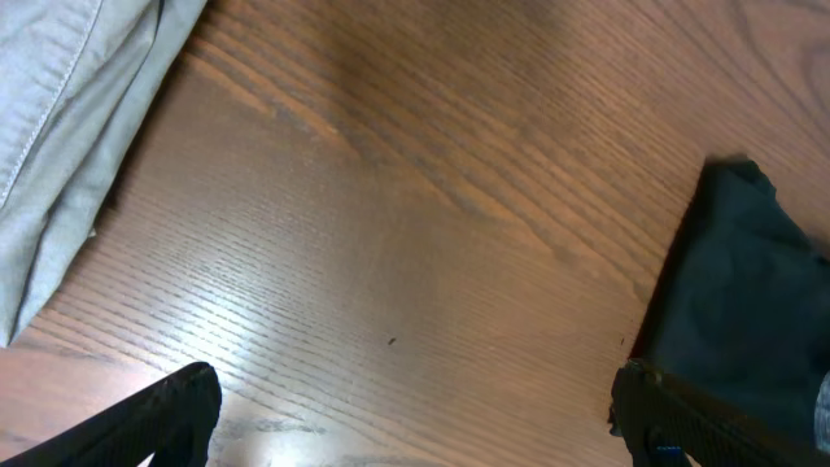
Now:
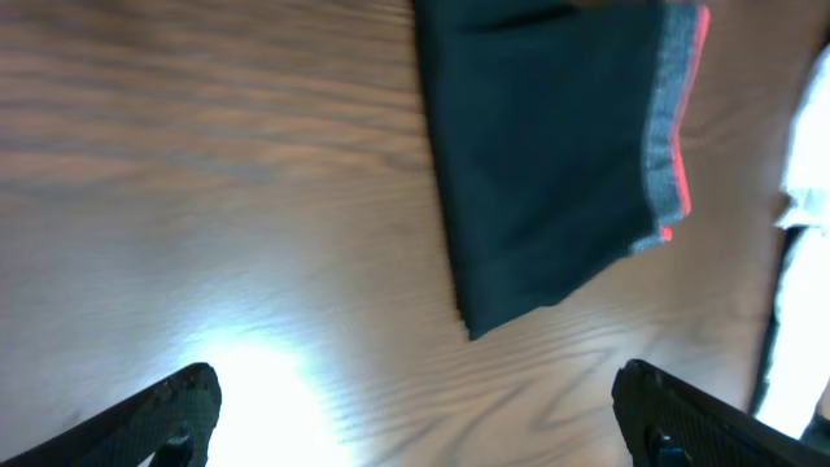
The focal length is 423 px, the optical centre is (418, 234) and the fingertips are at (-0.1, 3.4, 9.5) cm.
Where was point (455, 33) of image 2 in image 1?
[727, 221]
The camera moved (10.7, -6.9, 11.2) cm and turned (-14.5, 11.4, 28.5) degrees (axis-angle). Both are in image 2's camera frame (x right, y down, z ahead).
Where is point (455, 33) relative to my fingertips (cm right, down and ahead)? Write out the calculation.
Same point in image 1: (727, 221)
Lens distortion: small
Without the rotation = (727, 221) rotated by (14.5, -11.4, -28.5) degrees = (568, -2)
Shift in x = 568 − 455 = 113 px
Pixels from centre = 568 − 418 = 150 px
Depth = (focal length × move right − pixels from centre × move ahead) / shift = (423 × 10.7 − 150 × 11.2) / 113 = (4526.1 − 1680) / 113 = 2846.1 / 113 = 25.2 cm
Right of the camera = (x − centre x) × depth / focal length = (455 − 418) × 25.2 / 423 = 2.2 cm
Down from the camera = (y − centre y) × depth / focal length = (33 − 234) × 25.2 / 423 = -12.0 cm
Offset = (right, down, depth) − fingertips = (2.2, -12.0, 25.2) − (-0.1, 3.4, 9.5) = (2.3, -15.4, 15.7) cm
Between the fingers? no
